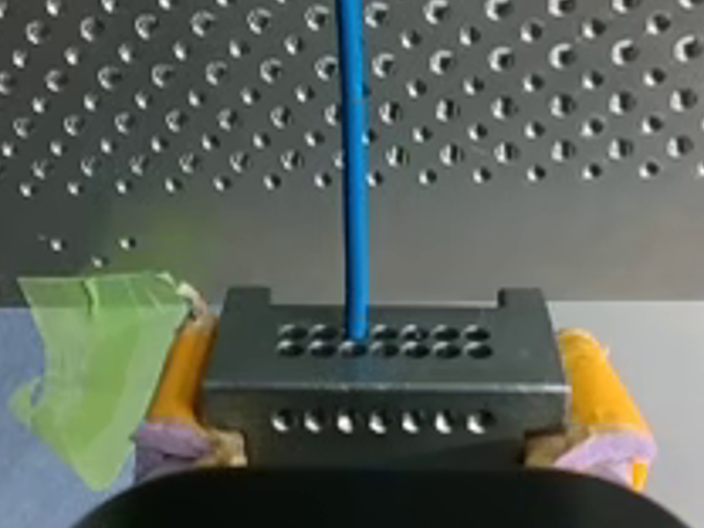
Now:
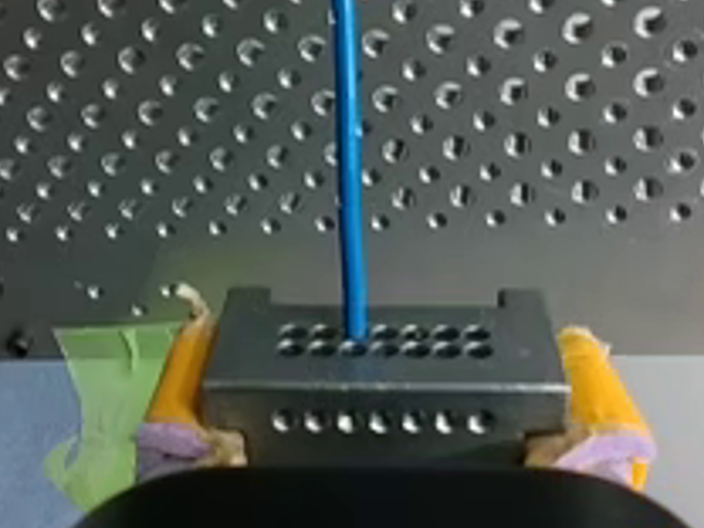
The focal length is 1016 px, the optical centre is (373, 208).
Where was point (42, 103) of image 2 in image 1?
[7, 68]
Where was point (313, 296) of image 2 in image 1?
[261, 247]
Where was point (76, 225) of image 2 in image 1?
[39, 181]
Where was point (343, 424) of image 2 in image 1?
moved
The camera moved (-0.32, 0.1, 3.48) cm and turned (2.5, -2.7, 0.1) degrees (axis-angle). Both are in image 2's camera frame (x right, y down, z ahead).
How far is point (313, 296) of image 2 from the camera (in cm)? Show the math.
Match in image 1: (261, 247)
Lens distortion: small
Without the rotation = (261, 247) rotated by (-2.5, 2.7, -0.1) degrees = (309, 291)
Disparity in y = 291 - 296 = -5 px, too small to triangulate
Depth by eye ≈ 38.3 cm
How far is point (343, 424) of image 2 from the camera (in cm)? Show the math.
Match in image 1: it moved, so can't triangulate
Depth by eye ≈ 11.4 cm
